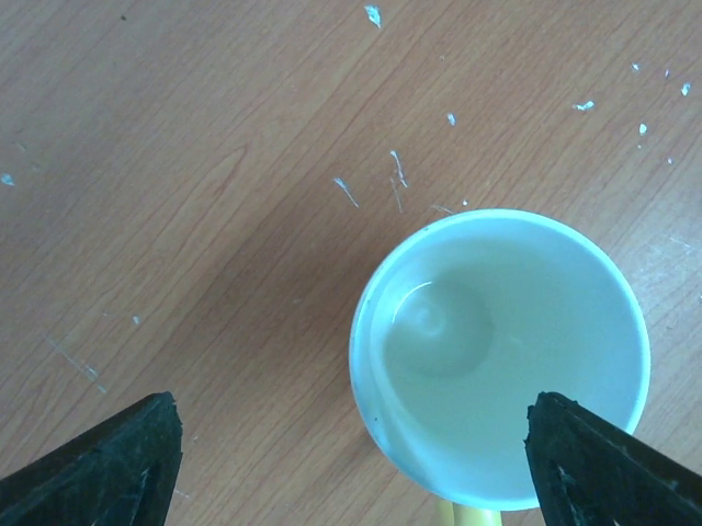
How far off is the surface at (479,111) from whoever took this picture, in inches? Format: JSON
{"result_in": 8.8}
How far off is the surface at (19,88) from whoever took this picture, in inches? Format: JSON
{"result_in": 9.3}
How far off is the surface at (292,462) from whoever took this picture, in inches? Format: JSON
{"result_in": 8.5}
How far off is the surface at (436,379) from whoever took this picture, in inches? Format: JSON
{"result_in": 8.2}
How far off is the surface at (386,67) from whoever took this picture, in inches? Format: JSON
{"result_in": 8.9}
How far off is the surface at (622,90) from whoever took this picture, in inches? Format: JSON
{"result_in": 8.7}
